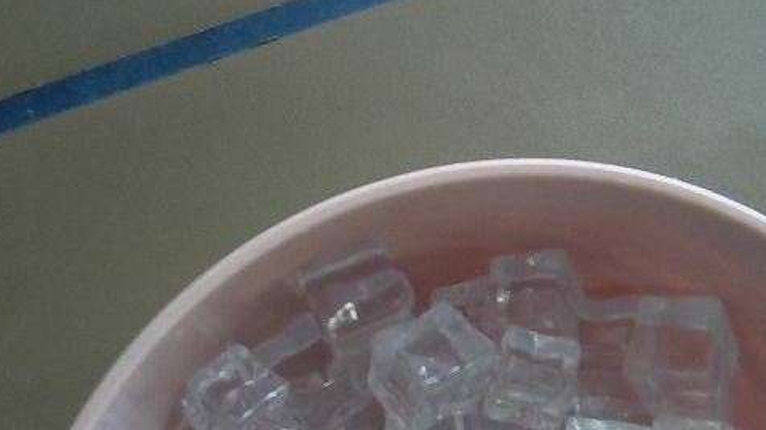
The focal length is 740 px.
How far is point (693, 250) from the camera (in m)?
0.163
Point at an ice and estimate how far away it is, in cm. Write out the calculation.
Location: (434, 363)
Endpoints: (376, 394), (491, 340)
Size in pixels = sqrt((491 - 376)**2 + (394 - 340)**2) = 127 px
Actual size ~ 3.1 cm
Distance = focal length * actual size / size in pixels = 740 * 3.1 / 127 = 18.1 cm
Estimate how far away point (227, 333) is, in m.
0.174
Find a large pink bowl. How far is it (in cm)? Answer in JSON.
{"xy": [646, 232], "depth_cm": 16.3}
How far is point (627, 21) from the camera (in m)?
0.244
